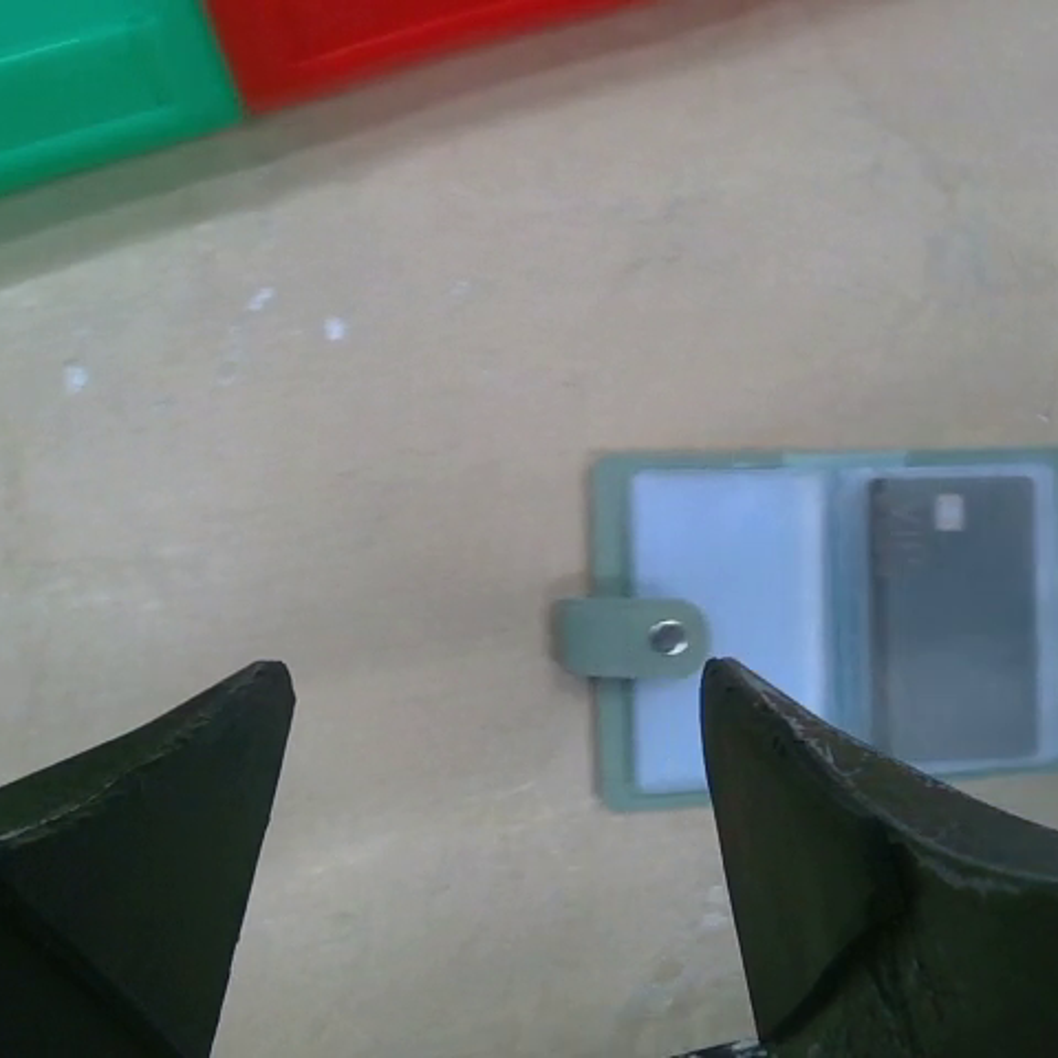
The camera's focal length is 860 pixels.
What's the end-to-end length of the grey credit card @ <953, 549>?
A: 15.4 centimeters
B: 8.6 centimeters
B
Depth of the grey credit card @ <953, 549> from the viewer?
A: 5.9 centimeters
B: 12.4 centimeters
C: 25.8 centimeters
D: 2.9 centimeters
C
